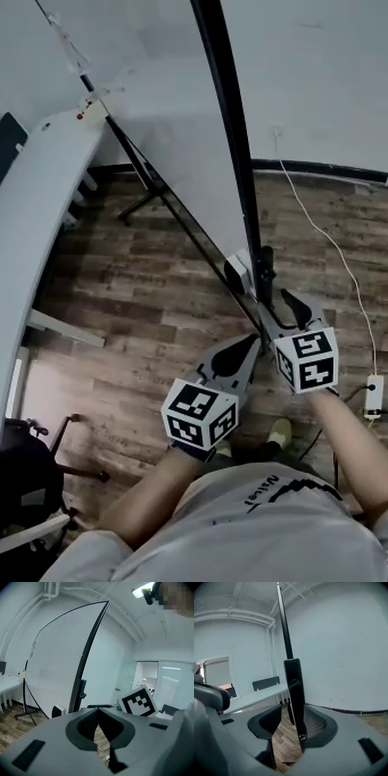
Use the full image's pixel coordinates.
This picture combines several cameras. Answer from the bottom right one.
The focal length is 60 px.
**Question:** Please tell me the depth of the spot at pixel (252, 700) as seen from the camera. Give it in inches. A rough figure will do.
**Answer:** Roughly 32 in from the viewpoint.

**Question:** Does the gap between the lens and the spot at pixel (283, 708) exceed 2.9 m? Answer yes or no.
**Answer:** no

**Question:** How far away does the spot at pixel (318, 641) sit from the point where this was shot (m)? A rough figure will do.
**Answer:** Estimated at 1.01 m.

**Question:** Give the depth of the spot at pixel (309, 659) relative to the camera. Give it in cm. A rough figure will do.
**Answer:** 125 cm or so.

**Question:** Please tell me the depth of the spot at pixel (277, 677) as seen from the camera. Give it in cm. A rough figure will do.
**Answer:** Roughly 174 cm.

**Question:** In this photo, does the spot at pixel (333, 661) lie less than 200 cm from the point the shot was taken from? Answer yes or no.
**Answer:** yes

